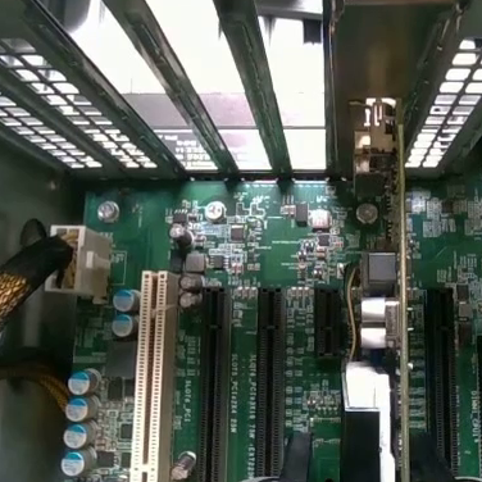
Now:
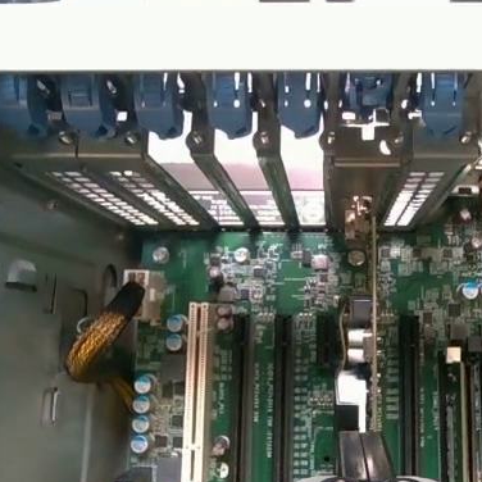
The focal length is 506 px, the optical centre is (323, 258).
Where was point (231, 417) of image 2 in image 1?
[199, 426]
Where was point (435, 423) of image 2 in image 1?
[474, 434]
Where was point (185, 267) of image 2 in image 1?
[140, 227]
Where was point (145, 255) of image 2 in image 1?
[88, 212]
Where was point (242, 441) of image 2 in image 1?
[214, 459]
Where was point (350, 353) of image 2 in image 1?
[365, 334]
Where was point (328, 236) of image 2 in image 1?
[330, 186]
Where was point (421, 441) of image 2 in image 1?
[457, 458]
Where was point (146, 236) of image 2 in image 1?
[90, 186]
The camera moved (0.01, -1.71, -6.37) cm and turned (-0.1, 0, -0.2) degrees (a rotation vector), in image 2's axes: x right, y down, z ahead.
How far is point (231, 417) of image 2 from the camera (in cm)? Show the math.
Match in image 1: (199, 426)
Lens distortion: small
Without the rotation = (199, 426) rotated by (0.1, 0, 0.2) degrees = (198, 425)
Shift in x = 198 - 231 = -33 px
Pixels from centre = 198 - 323 = -125 px
Depth = (focal length * move right - pixels from centre * move ahead) / shift = (506 * 0.01 - (-125) * (-6.37)) / (-33) = (5.06 - 796.25) / (-33) = -791.19 / (-33) = 24.0 cm
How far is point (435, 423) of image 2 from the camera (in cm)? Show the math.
Match in image 1: (474, 434)
Lens distortion: small
Without the rotation = (474, 434) rotated by (0.1, 0, 0.2) degrees = (473, 434)
Shift in x = 473 - 435 = 38 px
Pixels from centre = 473 - 323 = 150 px
Depth = (focal length * move right - pixels from centre * move ahead) / shift = (506 * 0.01 - 150 * (-6.37)) / 38 = (5.06 - (-955.5)) / 38 = 960.56 / 38 = 25.3 cm
